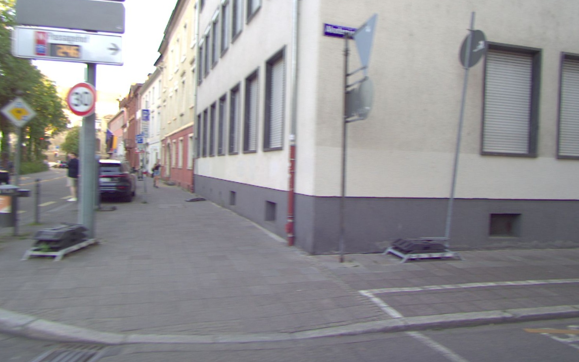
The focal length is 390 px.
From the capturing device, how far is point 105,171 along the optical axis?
14.0m

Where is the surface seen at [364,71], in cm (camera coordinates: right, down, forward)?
(107, -152, 562)

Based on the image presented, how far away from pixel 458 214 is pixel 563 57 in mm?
4159

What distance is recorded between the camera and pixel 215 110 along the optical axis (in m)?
14.2

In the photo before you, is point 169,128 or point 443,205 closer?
point 443,205

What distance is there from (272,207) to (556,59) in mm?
6710

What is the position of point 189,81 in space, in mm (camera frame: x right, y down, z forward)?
(-5663, -5338, 21467)

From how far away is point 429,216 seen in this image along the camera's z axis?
7270mm

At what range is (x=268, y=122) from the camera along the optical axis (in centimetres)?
915

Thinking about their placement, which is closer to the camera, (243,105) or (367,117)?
(367,117)

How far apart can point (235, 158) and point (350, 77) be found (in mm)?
5596

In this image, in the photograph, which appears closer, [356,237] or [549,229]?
[356,237]

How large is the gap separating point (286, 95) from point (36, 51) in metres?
4.50

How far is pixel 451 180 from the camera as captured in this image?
7061 mm

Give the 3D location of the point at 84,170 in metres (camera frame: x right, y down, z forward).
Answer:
(-7.50, -0.37, 13.88)

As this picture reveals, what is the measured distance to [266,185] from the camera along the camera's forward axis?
867cm

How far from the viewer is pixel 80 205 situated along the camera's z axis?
1216cm

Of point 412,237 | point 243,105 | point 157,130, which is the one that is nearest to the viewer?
point 412,237

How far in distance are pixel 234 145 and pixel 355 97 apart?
6831 mm

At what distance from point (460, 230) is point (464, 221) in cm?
18

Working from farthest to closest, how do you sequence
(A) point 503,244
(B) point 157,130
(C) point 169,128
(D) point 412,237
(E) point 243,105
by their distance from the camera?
1. (B) point 157,130
2. (C) point 169,128
3. (E) point 243,105
4. (A) point 503,244
5. (D) point 412,237

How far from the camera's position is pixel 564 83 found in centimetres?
826

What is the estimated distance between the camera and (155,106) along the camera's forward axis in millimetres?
38287
